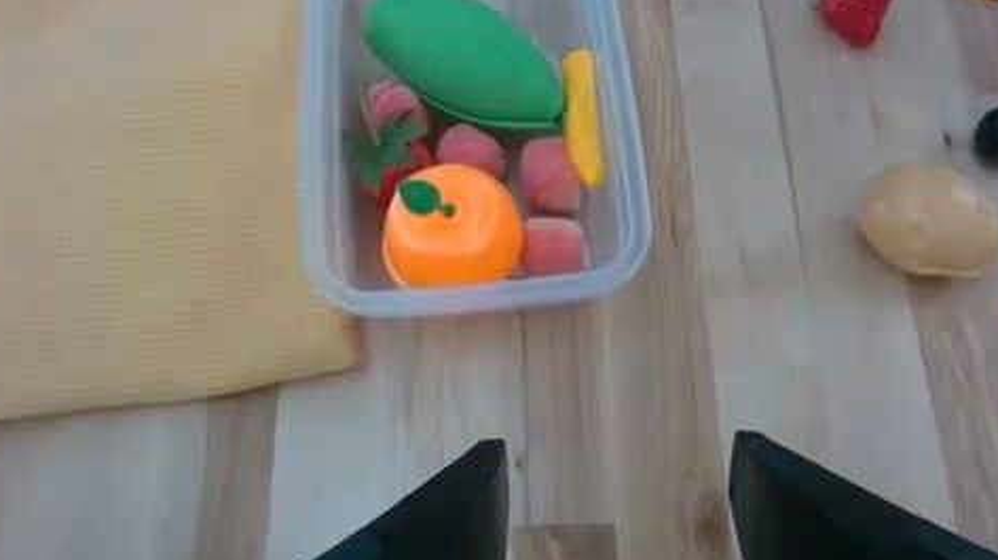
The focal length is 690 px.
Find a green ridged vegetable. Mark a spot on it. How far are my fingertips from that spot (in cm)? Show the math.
Where the fingertips would meet: at (615, 467), depth ≈ 11.0 cm
Green ridged vegetable: at (466, 53), depth ≈ 27.5 cm
Ahead = object depth - fingertip depth = 27.5 - 11.0 = 16.5 cm
Right of the fingertips ≈ -4.5 cm
Down from the fingertips ≈ -13.8 cm
Distance = sqrt(ahead^2 + right^2 + down^2) = sqrt(16.5^2 + (-4.5)^2 + (-13.8)^2) = 22.0 cm
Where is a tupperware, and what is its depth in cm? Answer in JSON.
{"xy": [622, 212], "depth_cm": 24.9}
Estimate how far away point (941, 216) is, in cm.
26.4
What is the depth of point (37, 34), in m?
0.308
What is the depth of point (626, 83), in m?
0.259
